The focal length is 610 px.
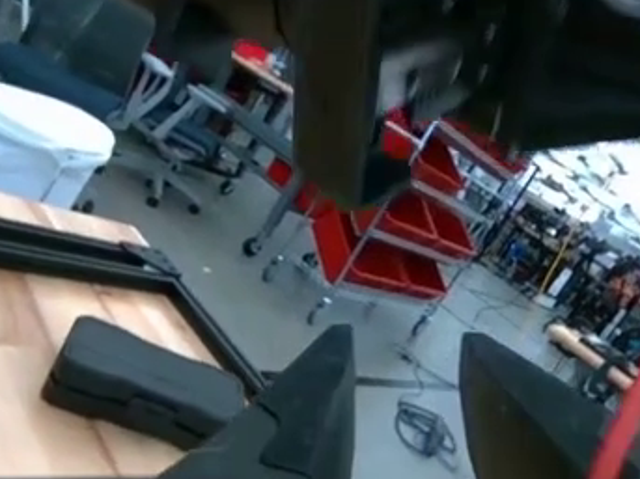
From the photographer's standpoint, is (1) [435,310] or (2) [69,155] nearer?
(2) [69,155]

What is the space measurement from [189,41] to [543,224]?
4.869 meters

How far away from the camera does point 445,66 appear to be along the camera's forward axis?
14.3 cm

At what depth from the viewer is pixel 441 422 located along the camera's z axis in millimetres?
2933

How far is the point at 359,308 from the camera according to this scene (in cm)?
387.9

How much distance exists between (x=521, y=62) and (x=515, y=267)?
16.589 ft

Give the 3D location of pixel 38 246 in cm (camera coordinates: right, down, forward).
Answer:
(-29.3, 0.8, 64.5)

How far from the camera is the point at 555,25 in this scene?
0.151m

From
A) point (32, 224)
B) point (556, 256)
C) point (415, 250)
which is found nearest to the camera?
point (32, 224)

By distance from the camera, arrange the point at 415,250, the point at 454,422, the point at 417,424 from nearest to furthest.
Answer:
the point at 417,424, the point at 454,422, the point at 415,250

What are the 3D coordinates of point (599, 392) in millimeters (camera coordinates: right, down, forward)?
(1083, 591, 2258)

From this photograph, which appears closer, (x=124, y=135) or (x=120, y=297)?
(x=120, y=297)

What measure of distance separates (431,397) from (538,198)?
227.7 centimetres

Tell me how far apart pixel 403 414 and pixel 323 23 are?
2853 mm

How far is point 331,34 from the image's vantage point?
11.8cm

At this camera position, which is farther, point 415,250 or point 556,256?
point 556,256

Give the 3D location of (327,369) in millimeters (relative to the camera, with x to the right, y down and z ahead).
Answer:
(1, 19, 86)

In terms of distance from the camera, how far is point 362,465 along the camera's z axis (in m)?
2.211

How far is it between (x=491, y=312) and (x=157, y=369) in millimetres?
4749

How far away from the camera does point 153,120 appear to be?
3.470 m

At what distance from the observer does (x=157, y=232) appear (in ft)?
10.541

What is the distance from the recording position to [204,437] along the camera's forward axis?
490mm

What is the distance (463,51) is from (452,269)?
398.4 centimetres
